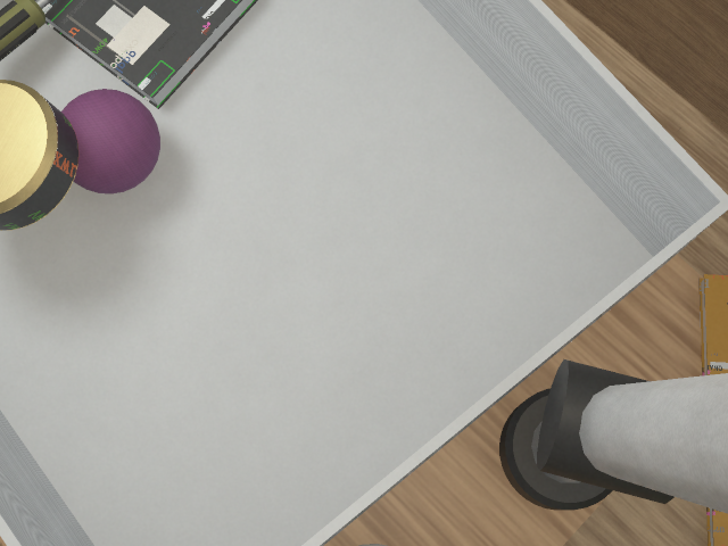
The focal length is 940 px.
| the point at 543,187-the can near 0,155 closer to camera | can near 0,155 |
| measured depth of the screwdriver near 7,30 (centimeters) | 60.8 |
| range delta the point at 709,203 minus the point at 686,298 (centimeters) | -9.9 |
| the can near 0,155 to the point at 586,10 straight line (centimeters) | 118.9 |
